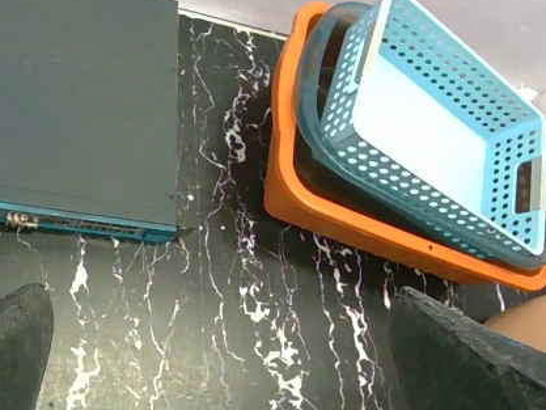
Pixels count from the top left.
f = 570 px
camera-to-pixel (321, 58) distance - 621 millimetres
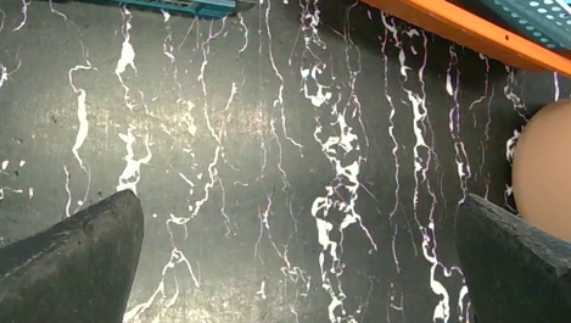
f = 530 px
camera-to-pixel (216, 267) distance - 484 millimetres
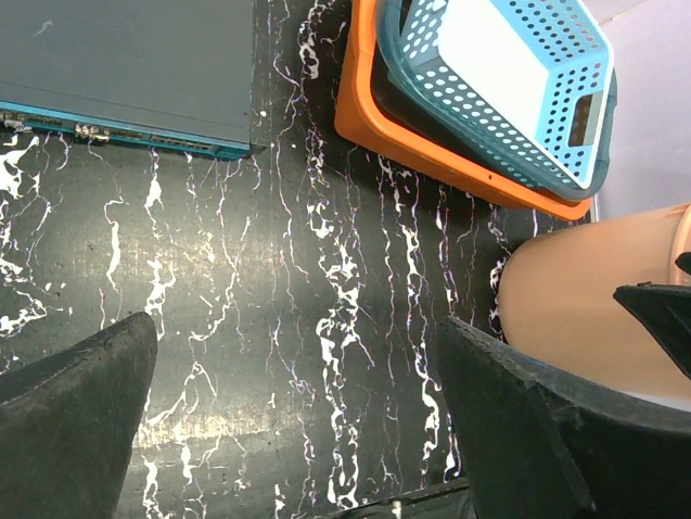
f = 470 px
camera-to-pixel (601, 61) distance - 646 millimetres
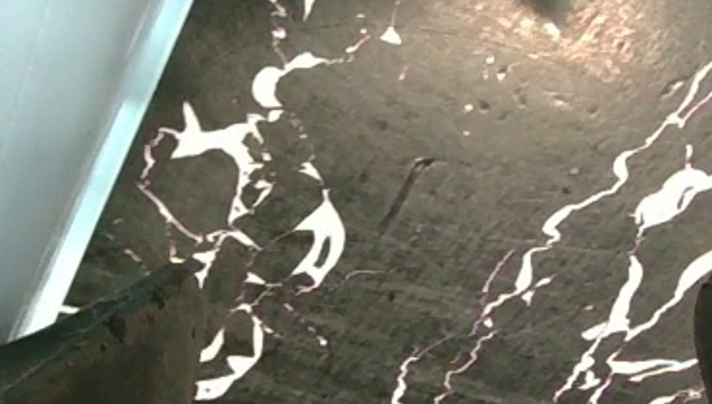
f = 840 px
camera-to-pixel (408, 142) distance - 191 millimetres
